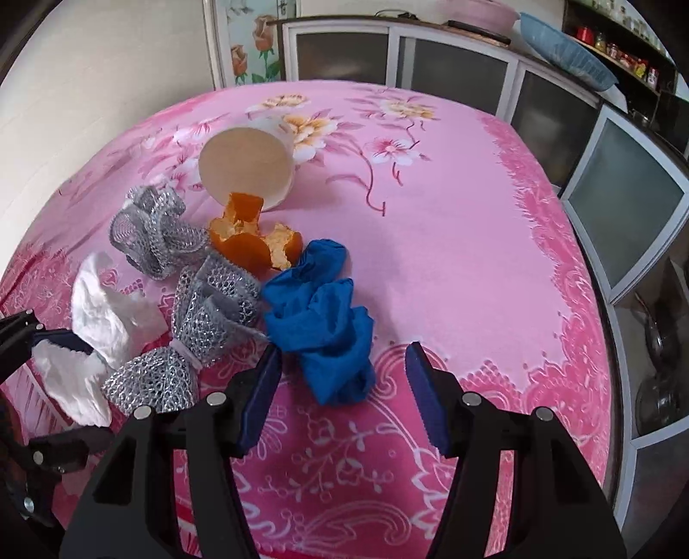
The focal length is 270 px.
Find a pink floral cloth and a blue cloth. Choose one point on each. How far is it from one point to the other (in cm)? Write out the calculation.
Pink floral cloth: pixel (451, 222), depth ≈ 19.5 cm
Blue cloth: pixel (312, 321), depth ≈ 11.4 cm
Gap in the image plane ≈ 11.8 cm
Depth gap = 19.5 - 11.4 = 8.1 cm
Total distance = √(gap in the image plane² + depth gap²) = √(11.8² + 8.1²) = 14.3 cm
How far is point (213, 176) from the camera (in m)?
0.168
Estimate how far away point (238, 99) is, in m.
0.387
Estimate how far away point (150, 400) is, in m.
0.086
